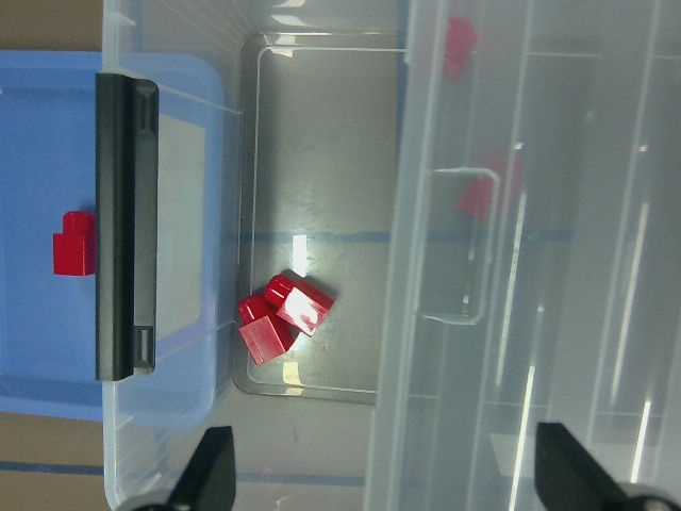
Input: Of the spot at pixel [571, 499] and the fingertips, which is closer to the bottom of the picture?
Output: the spot at pixel [571, 499]
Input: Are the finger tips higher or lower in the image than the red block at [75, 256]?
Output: lower
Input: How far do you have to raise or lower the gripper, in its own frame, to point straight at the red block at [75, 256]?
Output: 2.8 cm up
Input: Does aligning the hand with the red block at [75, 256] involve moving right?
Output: no
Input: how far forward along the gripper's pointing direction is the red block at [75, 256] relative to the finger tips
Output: 27.6 cm
